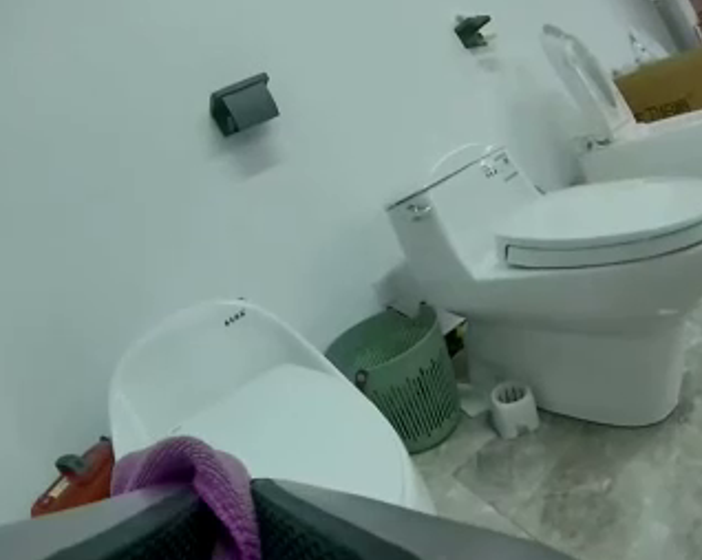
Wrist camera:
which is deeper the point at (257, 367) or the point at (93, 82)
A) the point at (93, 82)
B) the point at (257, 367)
A
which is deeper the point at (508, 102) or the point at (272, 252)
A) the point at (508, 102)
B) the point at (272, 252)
A
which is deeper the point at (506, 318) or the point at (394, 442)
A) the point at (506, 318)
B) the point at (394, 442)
A
